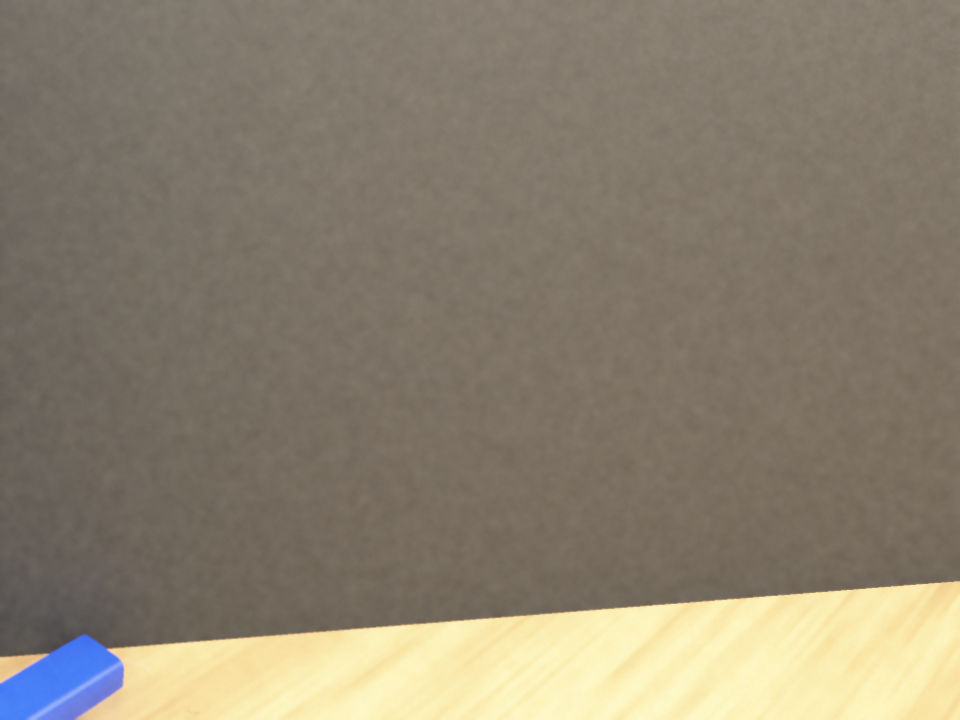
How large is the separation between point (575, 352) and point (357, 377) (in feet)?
0.16

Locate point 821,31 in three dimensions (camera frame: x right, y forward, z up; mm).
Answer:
(68, 247, 66)

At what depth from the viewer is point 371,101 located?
0.736 feet

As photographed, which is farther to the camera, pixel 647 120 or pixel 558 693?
pixel 558 693

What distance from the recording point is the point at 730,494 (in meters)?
0.30

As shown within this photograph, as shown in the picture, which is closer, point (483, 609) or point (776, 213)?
point (776, 213)

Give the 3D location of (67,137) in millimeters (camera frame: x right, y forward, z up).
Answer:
(-70, 210, 38)

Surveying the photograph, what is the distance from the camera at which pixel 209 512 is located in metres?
0.26

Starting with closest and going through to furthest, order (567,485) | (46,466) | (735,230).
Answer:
(46,466), (735,230), (567,485)

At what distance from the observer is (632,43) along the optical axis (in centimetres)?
23.5

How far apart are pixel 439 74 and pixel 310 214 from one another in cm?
3.5

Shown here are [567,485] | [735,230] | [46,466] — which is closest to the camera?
[46,466]

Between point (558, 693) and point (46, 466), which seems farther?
point (558, 693)

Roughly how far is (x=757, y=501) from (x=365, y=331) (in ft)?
0.39

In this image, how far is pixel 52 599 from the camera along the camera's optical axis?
10.10 inches

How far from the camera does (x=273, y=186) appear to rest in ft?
0.74

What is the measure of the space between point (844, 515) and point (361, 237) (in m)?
0.16

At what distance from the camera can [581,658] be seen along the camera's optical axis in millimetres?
294

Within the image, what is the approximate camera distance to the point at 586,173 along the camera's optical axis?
246 mm

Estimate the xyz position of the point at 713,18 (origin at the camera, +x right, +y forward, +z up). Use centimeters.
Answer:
(4.5, 23.8, 6.6)

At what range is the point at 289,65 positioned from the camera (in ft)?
0.71

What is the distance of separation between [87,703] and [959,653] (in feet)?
0.71

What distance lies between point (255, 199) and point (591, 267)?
0.237 ft
